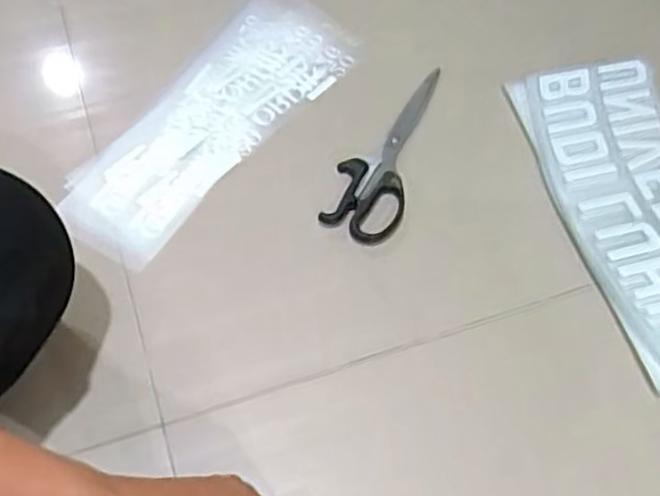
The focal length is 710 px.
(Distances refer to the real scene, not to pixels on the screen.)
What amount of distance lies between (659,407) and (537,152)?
236 mm

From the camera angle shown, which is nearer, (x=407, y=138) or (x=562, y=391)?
(x=562, y=391)

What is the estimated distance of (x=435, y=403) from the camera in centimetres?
51.3

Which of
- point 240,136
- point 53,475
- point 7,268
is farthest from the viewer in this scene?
point 240,136

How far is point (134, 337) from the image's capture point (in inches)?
20.65

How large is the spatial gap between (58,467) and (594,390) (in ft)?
1.215

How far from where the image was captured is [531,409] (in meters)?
0.511

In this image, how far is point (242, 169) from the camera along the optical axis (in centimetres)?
59.8

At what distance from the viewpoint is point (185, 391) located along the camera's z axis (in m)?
0.509

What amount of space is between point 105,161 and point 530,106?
37.8 cm

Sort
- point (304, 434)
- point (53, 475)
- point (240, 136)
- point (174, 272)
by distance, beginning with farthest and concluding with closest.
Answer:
1. point (240, 136)
2. point (174, 272)
3. point (304, 434)
4. point (53, 475)

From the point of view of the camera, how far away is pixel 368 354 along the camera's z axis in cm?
52.6

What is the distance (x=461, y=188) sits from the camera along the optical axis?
0.610 metres

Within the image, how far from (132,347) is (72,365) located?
0.153 feet

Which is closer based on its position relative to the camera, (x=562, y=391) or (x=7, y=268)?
(x=7, y=268)

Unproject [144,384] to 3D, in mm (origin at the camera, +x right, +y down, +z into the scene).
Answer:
(-134, 98, 508)

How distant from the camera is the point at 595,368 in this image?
52.4 centimetres

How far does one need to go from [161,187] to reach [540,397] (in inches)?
13.46

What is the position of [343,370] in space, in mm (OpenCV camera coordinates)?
(10, 90, 519)

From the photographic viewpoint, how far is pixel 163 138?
2.020 ft

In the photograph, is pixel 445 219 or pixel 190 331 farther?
pixel 445 219

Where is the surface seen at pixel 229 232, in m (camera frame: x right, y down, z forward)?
(-0.081, -0.013, 0.569)

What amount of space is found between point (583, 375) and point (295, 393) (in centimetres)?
21.3
